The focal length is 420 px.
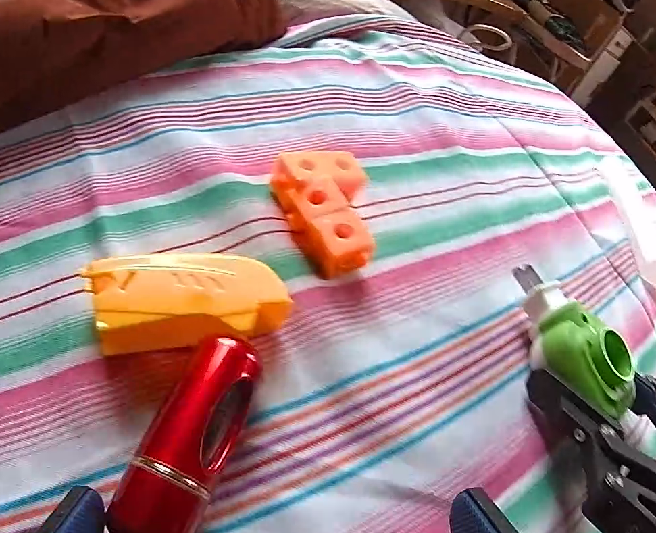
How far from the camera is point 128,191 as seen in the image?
174mm

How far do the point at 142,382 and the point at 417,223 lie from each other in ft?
0.511

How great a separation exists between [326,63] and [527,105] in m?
0.248

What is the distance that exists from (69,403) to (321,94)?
234 millimetres

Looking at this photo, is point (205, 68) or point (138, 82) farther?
point (205, 68)

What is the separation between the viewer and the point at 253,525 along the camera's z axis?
111 mm

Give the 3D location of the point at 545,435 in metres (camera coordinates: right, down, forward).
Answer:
(0.107, 0.073, 0.167)

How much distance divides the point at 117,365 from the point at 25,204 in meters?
0.098

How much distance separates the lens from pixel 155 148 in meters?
0.192

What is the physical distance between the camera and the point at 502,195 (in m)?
0.265

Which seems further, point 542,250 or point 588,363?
point 542,250

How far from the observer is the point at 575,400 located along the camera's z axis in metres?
0.153

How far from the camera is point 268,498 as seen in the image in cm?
11.8

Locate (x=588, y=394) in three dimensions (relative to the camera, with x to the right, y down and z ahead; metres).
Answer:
(0.119, 0.049, 0.154)

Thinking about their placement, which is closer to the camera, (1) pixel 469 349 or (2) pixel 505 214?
(1) pixel 469 349

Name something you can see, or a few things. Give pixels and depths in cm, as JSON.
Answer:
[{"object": "red cylinder", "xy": [186, 450], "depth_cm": 9.8}]

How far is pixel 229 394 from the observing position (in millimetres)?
114

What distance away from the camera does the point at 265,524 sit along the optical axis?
4.40 inches
